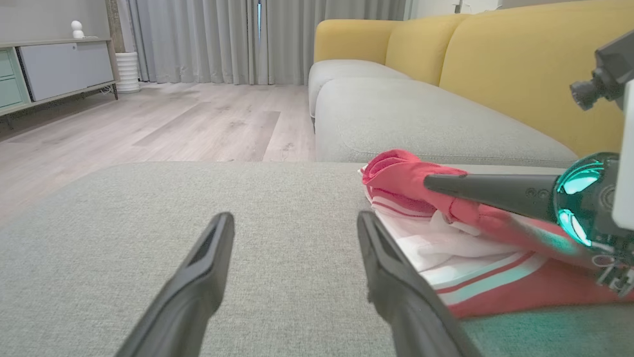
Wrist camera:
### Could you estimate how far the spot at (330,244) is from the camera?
About 11.2 inches from the camera.

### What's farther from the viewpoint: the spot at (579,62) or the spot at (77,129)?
The spot at (77,129) is further away.

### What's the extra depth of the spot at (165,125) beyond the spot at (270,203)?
Around 64.4 inches deeper.

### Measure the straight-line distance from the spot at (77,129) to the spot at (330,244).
Just about 86.7 inches.

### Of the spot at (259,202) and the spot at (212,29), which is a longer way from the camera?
The spot at (212,29) is the more distant one.

